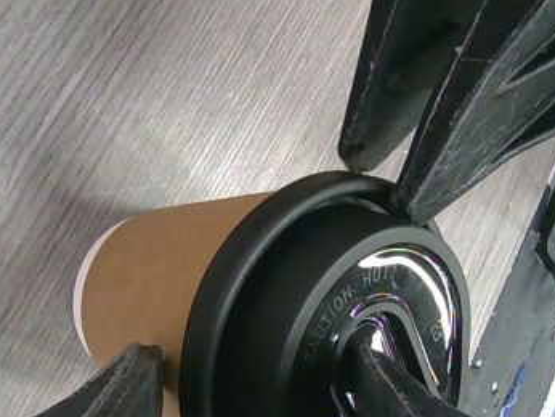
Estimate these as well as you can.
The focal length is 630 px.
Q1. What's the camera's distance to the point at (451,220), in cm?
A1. about 35.3 cm

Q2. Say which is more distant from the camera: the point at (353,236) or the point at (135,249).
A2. the point at (135,249)

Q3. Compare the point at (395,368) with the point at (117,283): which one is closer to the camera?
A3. the point at (395,368)

